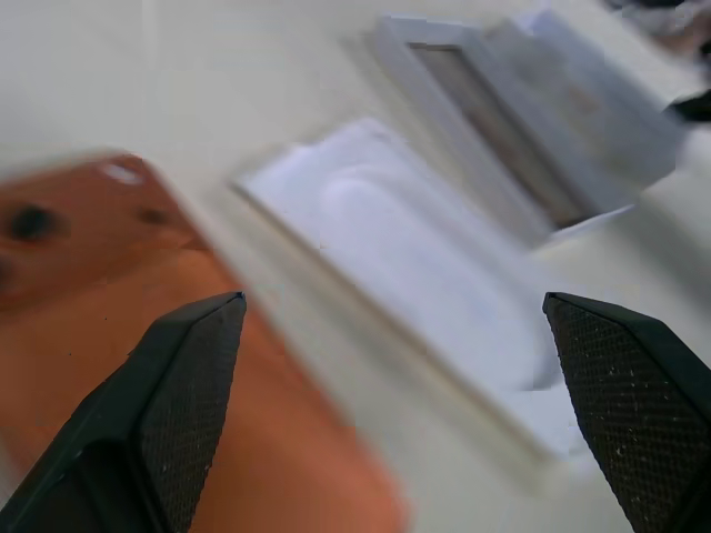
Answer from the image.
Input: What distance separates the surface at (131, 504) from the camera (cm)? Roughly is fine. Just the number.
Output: 6
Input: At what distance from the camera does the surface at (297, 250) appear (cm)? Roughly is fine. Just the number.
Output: 17
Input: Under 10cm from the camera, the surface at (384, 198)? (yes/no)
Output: no
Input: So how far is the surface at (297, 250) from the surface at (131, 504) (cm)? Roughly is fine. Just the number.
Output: 12
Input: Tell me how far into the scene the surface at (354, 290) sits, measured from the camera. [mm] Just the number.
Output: 173
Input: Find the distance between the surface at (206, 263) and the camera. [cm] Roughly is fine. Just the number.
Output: 15
